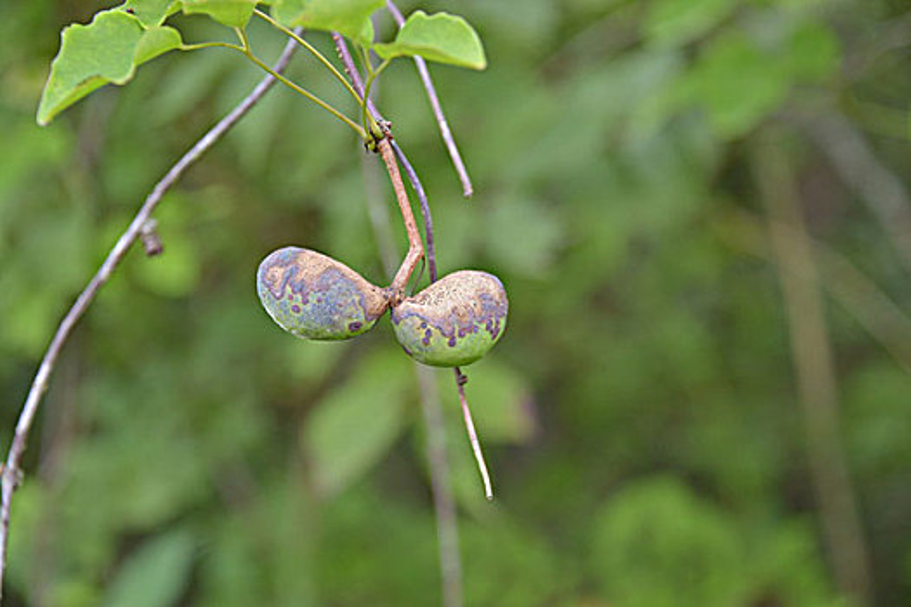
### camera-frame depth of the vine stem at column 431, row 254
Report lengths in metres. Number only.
0.771

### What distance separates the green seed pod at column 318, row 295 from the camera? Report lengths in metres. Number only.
0.744

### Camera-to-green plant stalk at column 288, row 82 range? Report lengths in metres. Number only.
0.721

